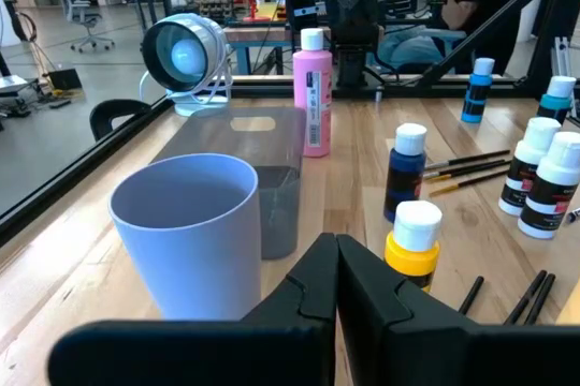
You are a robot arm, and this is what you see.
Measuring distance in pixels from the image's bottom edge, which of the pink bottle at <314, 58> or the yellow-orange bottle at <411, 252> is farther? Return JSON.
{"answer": "the pink bottle"}

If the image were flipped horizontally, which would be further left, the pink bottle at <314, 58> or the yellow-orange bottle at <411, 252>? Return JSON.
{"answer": "the yellow-orange bottle"}

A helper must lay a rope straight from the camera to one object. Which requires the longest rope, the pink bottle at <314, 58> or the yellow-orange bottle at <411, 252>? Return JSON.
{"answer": "the pink bottle"}

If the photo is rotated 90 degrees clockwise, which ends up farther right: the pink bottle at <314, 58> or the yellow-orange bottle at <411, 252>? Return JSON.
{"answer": "the pink bottle"}

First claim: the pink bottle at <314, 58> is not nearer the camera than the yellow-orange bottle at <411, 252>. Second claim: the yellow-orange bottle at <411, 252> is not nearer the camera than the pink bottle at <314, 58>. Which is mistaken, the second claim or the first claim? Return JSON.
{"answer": "the second claim"}

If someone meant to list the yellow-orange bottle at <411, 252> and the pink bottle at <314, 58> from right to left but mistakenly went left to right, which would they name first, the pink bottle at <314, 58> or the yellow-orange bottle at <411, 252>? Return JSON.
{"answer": "the pink bottle"}

